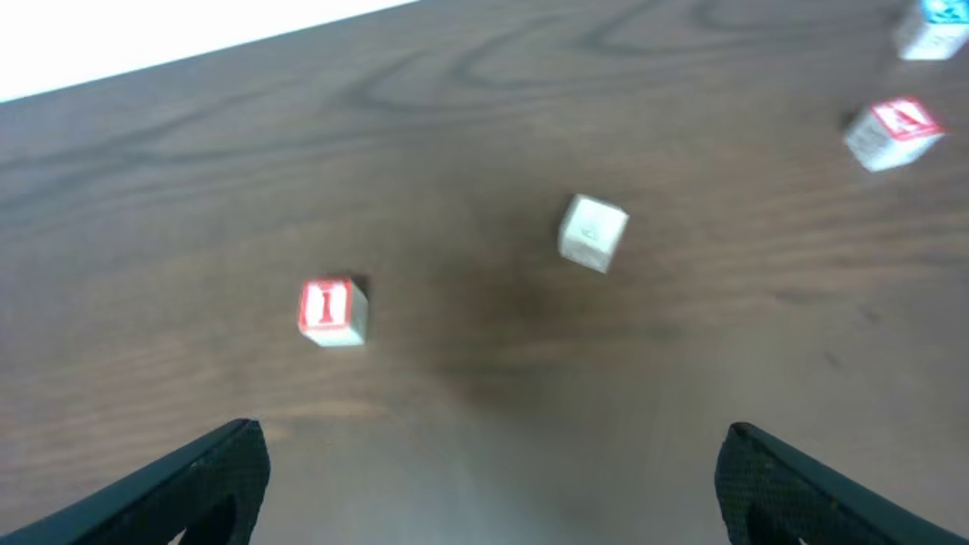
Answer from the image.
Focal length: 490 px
**Question:** Horizontal alignment with the block @ (894, 130) requires moving which way, left or right?
**Answer:** right

**Question:** Along the gripper's axis, how far is the block @ (894, 130) ahead of the jaws?
**Answer:** 24.0 centimetres

**Question:** you're the gripper. is the cube @ (335, 300) less than 40 centimetres from your fingertips? Return a boolean.
**Answer:** true

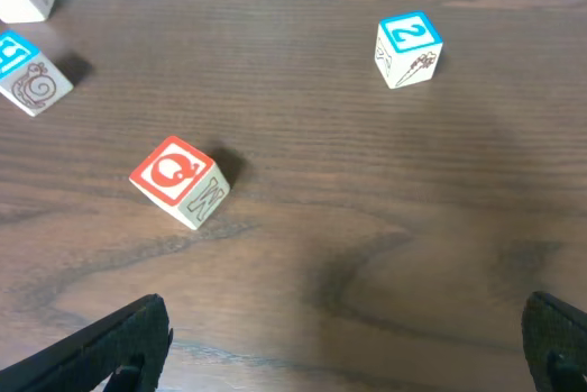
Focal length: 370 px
**Question:** Horizontal alignment with the cube @ (23, 73) requires moving which way, left or right?
**Answer:** left

**Question:** Along the gripper's axis, how far is the block @ (409, 43) ahead of the jaws?
**Answer:** 15.2 centimetres

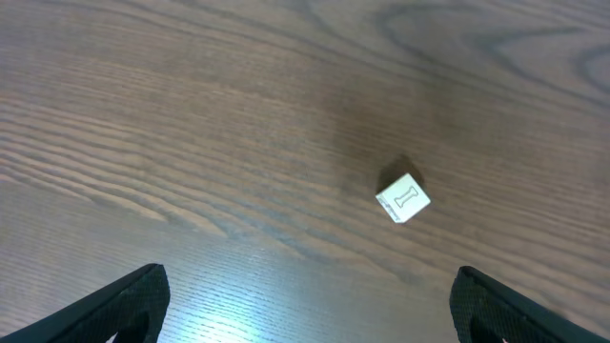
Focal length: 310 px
**Question:** Horizontal alignment with the block requires moving which way, left or right?
**Answer:** right

**Question:** Along the gripper's axis, how far is the block ahead of the jaws?
**Answer:** 15.1 centimetres

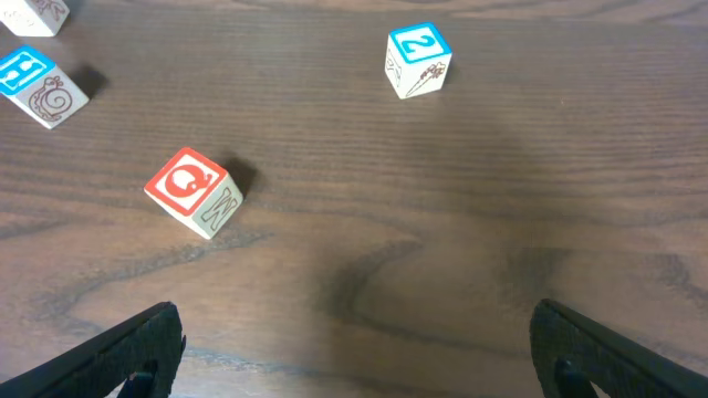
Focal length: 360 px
**Question:** Horizontal alignment with the block @ (418, 53) requires moving which way, left or right?
**Answer:** right

**Question:** Along the gripper's axis, how far is the cube @ (38, 86) ahead of the jaws?
**Answer:** 13.9 centimetres

